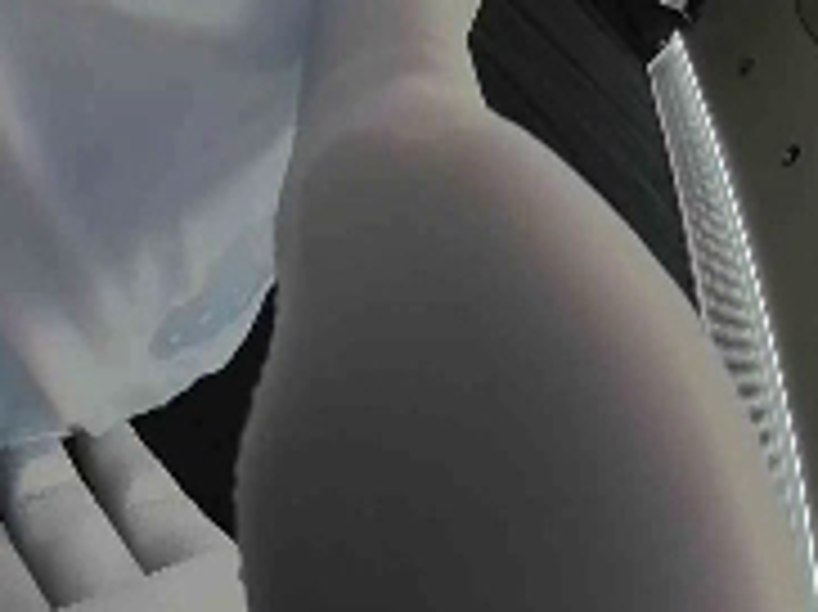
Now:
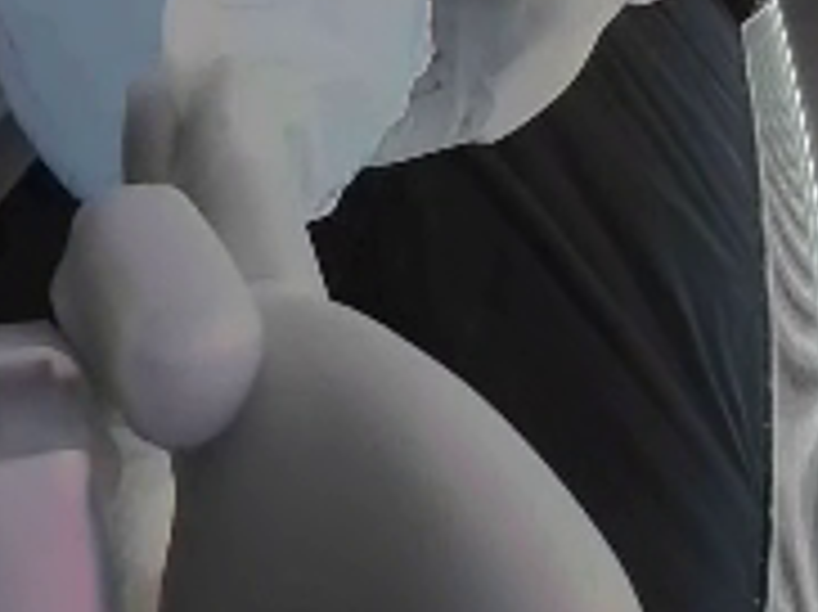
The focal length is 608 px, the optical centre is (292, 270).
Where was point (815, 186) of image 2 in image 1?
[737, 213]
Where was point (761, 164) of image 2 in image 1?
[681, 199]
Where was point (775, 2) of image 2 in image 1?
[678, 39]
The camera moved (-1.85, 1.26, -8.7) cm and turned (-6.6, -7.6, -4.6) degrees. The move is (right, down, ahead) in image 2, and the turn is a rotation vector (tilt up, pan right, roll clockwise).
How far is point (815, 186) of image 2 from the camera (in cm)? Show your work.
In image 1: (737, 213)
Lens distortion: too large to triangulate
Estimated depth ~ 160.9 cm
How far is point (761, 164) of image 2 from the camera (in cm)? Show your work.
In image 1: (681, 199)
Lens distortion: too large to triangulate
Estimated depth ~ 186.7 cm
